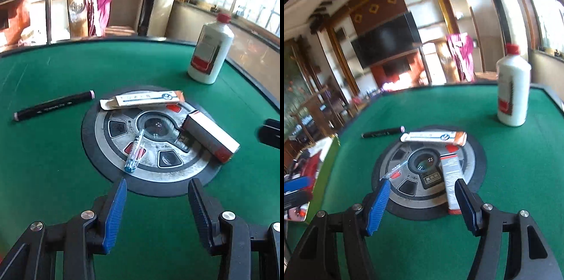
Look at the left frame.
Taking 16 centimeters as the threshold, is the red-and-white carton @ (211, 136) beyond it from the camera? Yes.
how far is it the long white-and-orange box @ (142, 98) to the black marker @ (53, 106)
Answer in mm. My estimate is 151 millimeters.
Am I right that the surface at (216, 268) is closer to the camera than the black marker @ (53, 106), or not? Yes.
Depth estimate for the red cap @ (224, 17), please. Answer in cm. Maybe 28.9 centimeters.
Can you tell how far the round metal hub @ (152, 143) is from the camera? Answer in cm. That's 25.5 centimeters.
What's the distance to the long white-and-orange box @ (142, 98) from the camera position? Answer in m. Roughly 0.291 meters.
